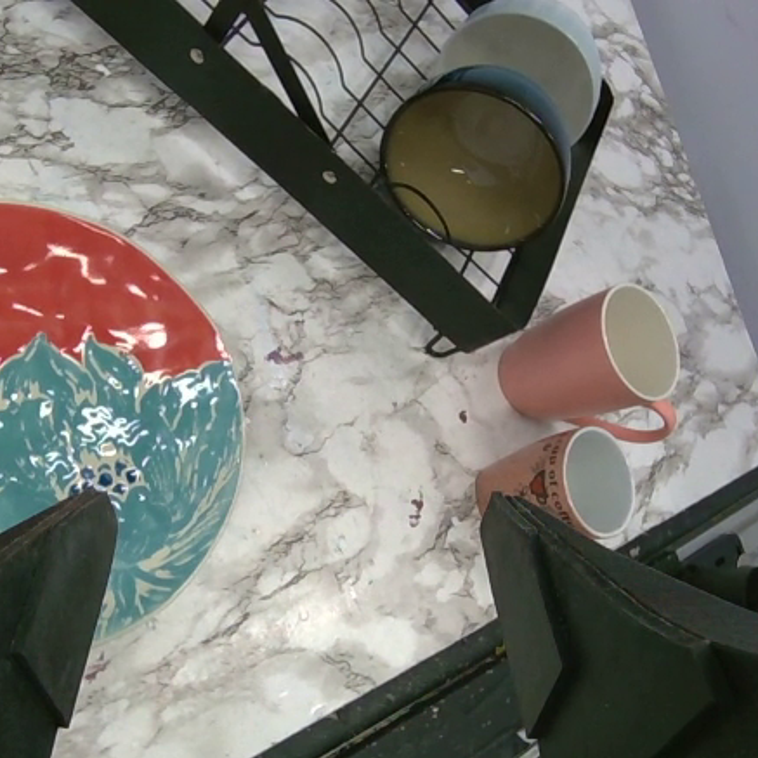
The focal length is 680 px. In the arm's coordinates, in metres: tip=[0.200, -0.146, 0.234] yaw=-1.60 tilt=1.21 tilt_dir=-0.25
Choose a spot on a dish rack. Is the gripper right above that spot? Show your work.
Dish rack: at (306, 108)
Spot straight below the gripper: (80, 570)
Error right in the picture ~ 0.079 m
Error up in the picture ~ 0.247 m
Picture right, in the arm's axes = (cos(yaw), sin(yaw)) = (cos(-1.60), sin(-1.60)) = (-0.029, -1.000)
Picture up, in the arm's axes = (-sin(yaw), cos(yaw)) = (1.000, -0.029)
Move = error right * picture right + error up * picture up = 0.079 * (-0.029, -1.000) + 0.247 * (1.000, -0.029) = (0.245, -0.086) m
Goal = tip + move = (0.200, -0.146) + (0.245, -0.086) = (0.445, -0.232) m
Length of the move = sqrt(0.245**2 + (-0.086)**2) = 0.260 m
Lined up (within 0.02 m)? 0.260 >= 0.02, so no
